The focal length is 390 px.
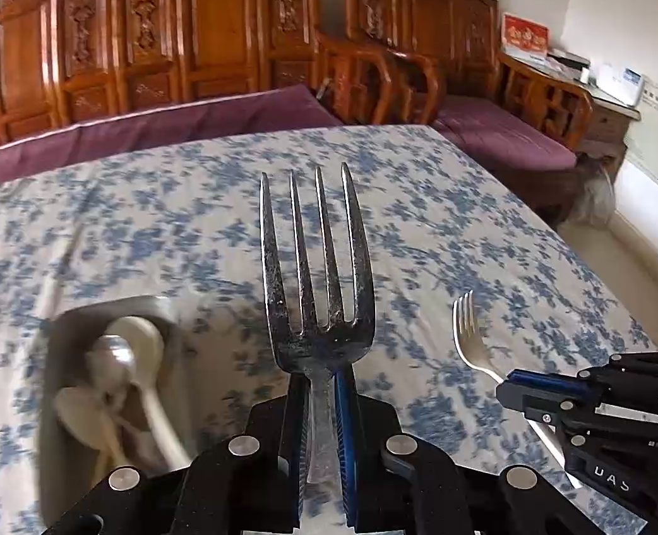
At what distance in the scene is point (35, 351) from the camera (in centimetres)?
30.9

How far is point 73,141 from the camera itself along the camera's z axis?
36.08 inches

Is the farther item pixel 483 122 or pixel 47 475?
pixel 483 122

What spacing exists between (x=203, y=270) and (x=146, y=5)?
1.11 m

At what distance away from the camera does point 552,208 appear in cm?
123.3

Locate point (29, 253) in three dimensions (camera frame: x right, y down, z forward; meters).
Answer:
(-0.406, -0.021, 0.413)

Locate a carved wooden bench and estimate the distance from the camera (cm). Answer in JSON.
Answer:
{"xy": [209, 27], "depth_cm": 106.0}

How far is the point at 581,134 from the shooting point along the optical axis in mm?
1108

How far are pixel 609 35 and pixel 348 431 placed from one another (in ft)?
7.02

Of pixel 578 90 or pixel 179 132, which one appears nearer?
pixel 179 132

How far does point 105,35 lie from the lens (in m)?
0.94

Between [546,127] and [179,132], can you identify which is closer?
[179,132]

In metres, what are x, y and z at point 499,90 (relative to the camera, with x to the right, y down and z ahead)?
(0.739, -0.767, 1.438)

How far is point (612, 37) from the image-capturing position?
4.091 feet

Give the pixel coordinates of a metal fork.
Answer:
(325, 351)

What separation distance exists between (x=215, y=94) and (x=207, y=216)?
890 mm

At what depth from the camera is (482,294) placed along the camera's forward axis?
1.409ft

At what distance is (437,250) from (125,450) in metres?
0.41

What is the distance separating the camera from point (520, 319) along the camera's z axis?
0.40 meters
